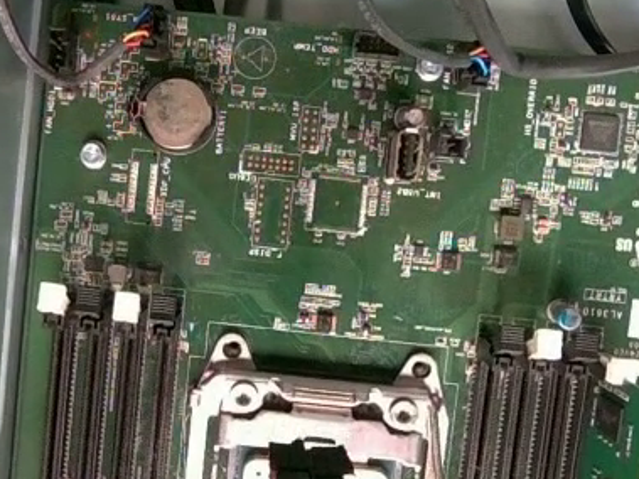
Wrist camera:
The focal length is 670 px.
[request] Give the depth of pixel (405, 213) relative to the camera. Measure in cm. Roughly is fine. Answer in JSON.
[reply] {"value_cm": 20}
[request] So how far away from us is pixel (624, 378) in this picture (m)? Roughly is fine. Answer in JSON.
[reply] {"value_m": 0.18}
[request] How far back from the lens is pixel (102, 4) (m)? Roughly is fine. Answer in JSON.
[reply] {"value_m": 0.19}
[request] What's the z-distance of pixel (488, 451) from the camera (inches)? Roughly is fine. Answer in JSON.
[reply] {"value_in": 8}
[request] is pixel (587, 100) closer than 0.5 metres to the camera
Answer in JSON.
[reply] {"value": true}
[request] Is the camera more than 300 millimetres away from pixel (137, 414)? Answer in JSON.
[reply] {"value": false}
